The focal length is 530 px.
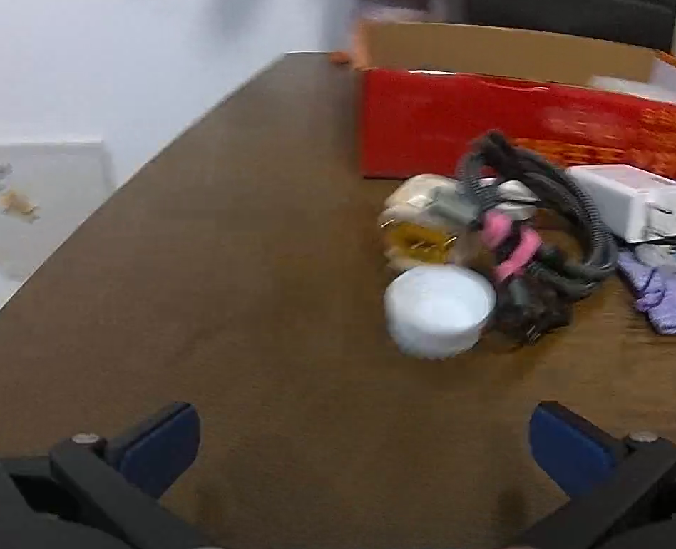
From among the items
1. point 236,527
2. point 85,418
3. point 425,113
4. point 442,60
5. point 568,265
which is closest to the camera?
point 236,527

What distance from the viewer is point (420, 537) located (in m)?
0.144

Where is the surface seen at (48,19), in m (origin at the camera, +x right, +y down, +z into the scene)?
(-0.517, -0.447, 0.764)

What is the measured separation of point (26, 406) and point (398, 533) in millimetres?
151

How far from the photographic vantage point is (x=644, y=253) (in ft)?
0.815

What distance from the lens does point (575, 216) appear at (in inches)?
10.82

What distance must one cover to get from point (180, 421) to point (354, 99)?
0.423 metres

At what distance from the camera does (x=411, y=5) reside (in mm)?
552

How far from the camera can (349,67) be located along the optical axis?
0.607 meters

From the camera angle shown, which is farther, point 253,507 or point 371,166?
point 371,166

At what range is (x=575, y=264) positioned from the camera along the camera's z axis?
229mm

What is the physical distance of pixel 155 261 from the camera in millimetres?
269

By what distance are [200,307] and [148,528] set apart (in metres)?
0.176

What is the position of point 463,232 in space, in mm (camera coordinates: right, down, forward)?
(55, -18, 231)

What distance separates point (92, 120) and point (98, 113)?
23mm

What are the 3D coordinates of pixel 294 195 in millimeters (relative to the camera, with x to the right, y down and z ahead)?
(-27, -48, 324)

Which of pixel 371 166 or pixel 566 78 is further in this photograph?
pixel 566 78

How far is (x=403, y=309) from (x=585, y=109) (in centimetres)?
18.8

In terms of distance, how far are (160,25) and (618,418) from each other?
80.2 cm

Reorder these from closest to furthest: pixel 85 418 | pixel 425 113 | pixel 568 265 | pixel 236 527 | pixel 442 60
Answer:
pixel 236 527, pixel 85 418, pixel 568 265, pixel 425 113, pixel 442 60

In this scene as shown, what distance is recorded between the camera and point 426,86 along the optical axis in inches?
11.57

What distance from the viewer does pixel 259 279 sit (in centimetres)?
25.4

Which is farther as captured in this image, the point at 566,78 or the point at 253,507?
the point at 566,78
